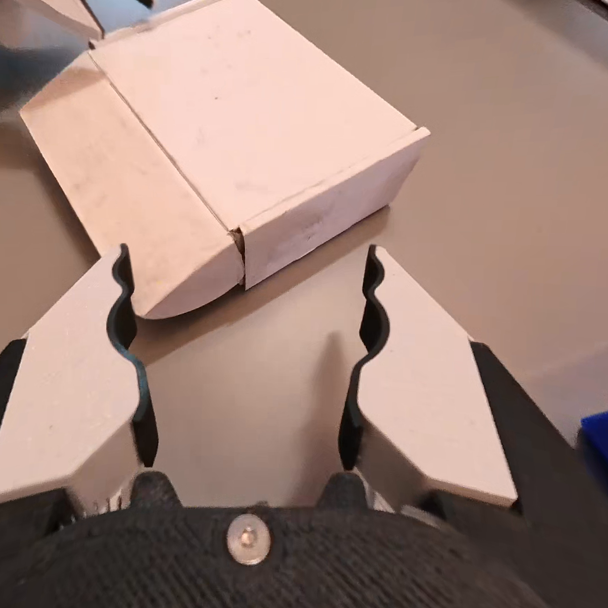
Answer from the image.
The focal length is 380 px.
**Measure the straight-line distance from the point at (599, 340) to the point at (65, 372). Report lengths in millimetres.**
234

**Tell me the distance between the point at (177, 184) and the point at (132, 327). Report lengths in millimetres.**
80

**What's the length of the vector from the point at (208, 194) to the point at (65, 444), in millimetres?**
116

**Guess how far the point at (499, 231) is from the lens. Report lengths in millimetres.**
230

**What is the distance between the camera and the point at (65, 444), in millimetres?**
61

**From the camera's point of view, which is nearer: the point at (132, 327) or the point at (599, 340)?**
point at (132, 327)

